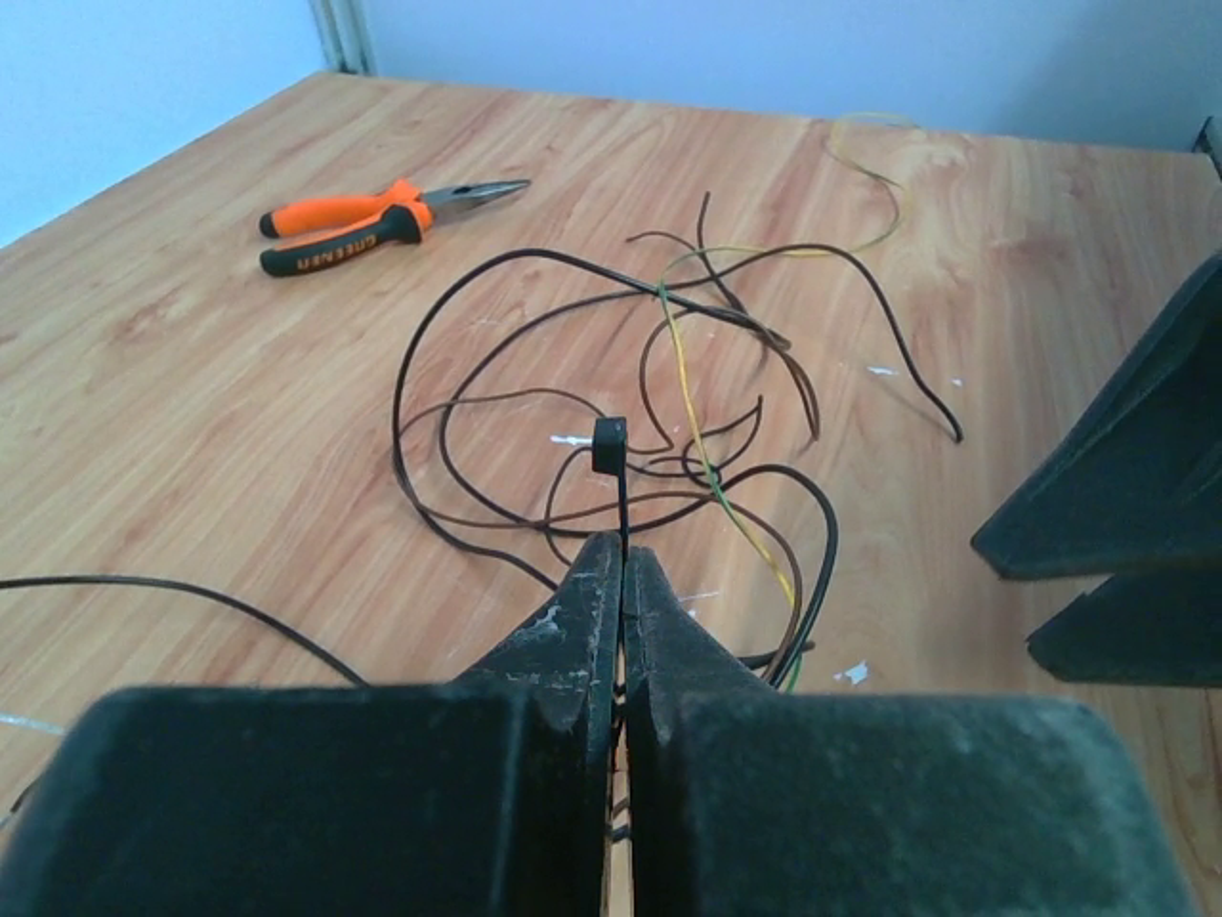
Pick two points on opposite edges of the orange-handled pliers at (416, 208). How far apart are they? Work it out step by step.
Actual size ≈ 13.5 cm
Edge pixels: (309, 235), (527, 181)
Size in pixels = √((527 - 309)² + (235 - 181)²) = 225 px
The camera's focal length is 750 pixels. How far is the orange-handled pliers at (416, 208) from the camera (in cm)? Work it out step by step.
Depth = focal length · actual size / size in pixels = 750 · 13.5 / 225 = 45.0 cm
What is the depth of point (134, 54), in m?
0.526
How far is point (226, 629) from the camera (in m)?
0.256
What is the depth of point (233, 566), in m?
0.276
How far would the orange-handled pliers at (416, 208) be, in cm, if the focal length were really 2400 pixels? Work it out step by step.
Depth = focal length · actual size / size in pixels = 2400 · 13.5 / 225 = 144.0 cm
